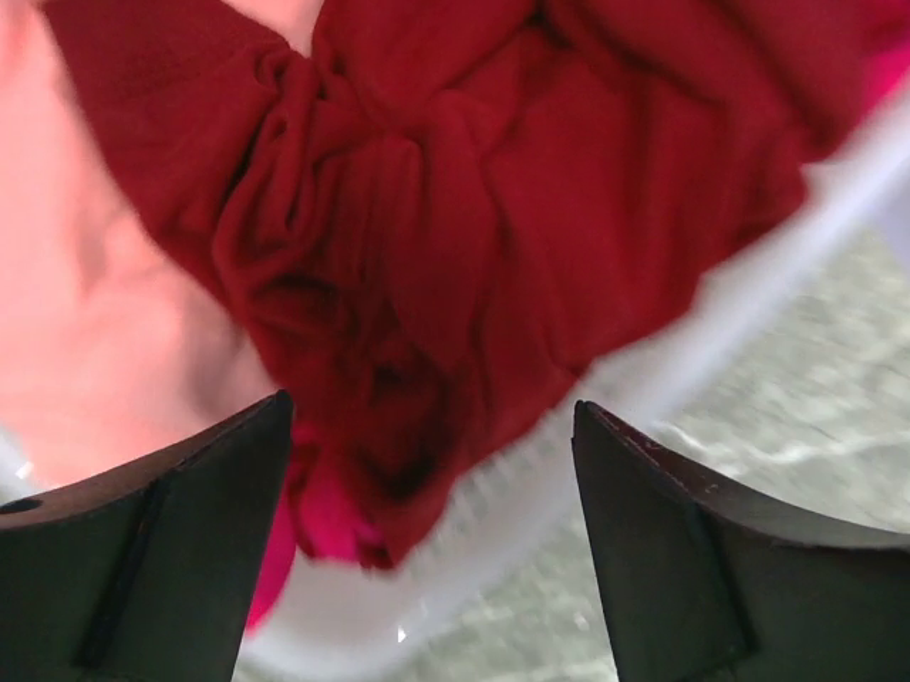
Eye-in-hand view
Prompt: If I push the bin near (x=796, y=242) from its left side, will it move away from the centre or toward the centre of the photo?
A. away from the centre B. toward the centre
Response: A.

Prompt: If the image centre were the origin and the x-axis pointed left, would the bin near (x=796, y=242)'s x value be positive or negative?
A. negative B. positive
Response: A.

